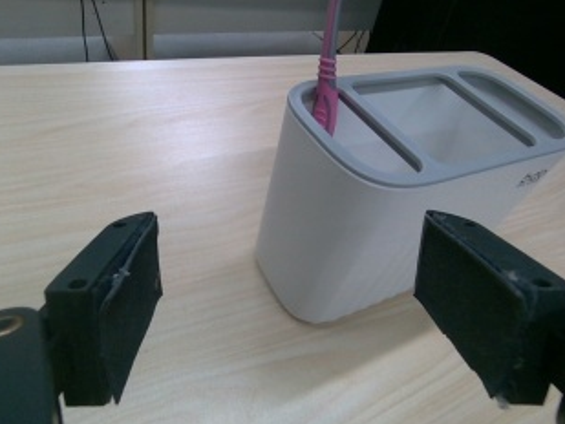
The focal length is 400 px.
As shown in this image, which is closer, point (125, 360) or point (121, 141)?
point (125, 360)

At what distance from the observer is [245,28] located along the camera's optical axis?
157.3 cm

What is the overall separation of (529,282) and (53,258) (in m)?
0.230

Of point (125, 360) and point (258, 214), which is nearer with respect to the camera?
point (125, 360)

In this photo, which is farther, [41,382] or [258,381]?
[258,381]

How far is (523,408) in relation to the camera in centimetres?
22.4

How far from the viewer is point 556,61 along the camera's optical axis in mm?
1091

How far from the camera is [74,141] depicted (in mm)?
294

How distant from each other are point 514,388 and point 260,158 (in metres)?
0.272

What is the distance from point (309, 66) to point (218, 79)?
0.406 feet

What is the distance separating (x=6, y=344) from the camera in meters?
0.057

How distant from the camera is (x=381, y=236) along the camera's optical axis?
17.3 centimetres

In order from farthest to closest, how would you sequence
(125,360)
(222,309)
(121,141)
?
(121,141) > (222,309) > (125,360)

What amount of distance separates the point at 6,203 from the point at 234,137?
0.179 m

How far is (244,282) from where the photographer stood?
0.239 m

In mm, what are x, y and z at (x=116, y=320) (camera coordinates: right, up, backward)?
(-31, -20, -71)

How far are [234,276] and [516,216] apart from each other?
9.90 inches

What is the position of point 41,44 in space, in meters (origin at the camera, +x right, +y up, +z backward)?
(-0.826, 0.574, -1.288)

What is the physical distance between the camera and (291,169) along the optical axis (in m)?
0.180

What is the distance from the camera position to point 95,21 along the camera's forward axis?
4.135 feet

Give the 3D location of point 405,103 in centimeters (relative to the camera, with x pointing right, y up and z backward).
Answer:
(7.0, 6.2, -23.3)

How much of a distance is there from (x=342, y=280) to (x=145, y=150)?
0.193 m

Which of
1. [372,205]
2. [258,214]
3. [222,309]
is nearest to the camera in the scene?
[372,205]
